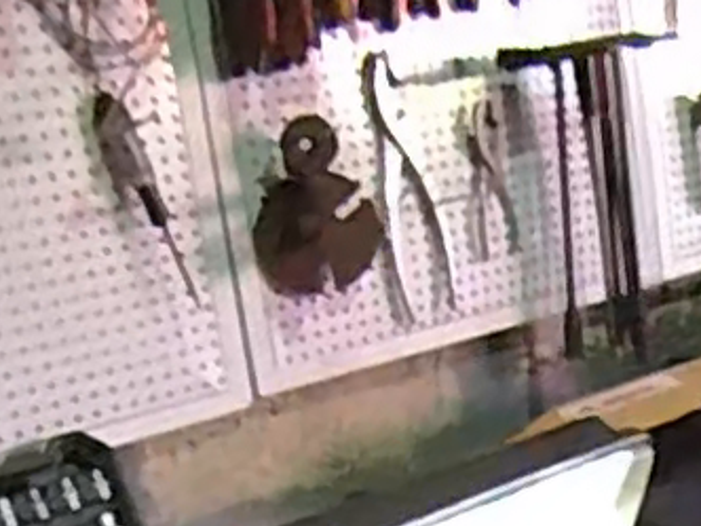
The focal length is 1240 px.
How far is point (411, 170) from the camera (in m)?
1.161
